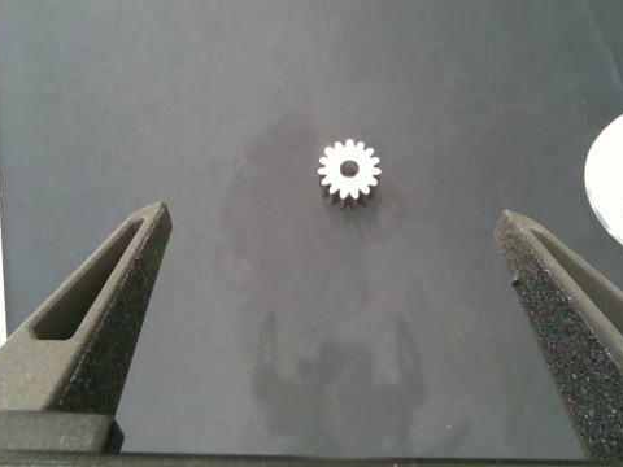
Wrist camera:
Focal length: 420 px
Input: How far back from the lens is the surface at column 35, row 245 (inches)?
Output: 14.8
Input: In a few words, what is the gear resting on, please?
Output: On a dark grey surface.
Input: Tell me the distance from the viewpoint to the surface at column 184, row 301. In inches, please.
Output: 14.2
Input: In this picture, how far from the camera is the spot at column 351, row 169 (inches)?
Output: 14.3
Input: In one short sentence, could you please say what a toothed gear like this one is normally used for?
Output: It meshes with other toothed parts to pass on rotation.
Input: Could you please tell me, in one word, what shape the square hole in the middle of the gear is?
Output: Round, not square.
